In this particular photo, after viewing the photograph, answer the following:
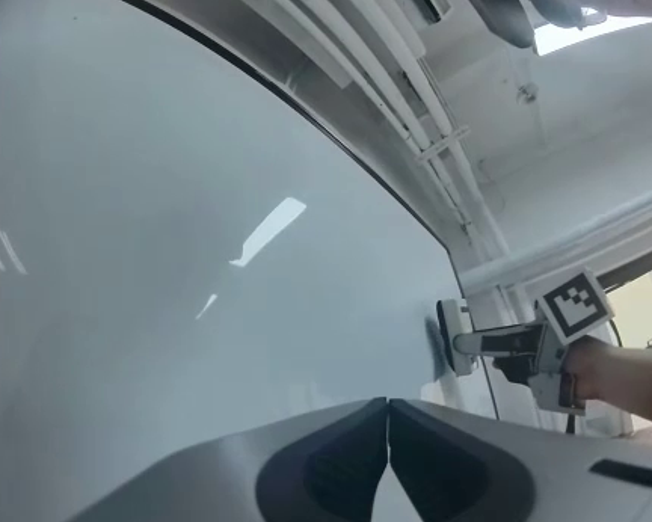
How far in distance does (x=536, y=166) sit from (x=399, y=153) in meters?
1.536

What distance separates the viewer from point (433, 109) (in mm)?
1202

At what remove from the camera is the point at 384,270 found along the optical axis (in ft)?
0.970

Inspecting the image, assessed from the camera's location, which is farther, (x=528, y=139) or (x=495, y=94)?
(x=528, y=139)

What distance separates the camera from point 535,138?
5.567ft

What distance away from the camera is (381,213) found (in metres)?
0.364

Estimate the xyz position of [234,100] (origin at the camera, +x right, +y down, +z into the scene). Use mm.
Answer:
(-101, -165, 218)

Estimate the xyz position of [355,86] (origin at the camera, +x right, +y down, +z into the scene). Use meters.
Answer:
(0.150, -1.315, 1.522)

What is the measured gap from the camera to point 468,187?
1.716 m

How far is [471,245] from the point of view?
1.981 meters

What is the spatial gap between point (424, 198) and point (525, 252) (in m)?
1.225

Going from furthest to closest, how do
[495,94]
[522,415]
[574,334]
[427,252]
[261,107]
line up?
[495,94]
[522,415]
[427,252]
[261,107]
[574,334]

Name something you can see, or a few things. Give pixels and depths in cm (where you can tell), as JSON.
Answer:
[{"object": "bare board", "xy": [130, 248]}, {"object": "eraser", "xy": [449, 334], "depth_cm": 26.4}]

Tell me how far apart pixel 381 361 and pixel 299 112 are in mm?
336

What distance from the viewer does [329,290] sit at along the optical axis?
20.9 centimetres

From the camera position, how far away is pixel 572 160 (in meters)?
1.430

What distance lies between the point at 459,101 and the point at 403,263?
7.060 ft

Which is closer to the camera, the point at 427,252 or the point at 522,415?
the point at 427,252
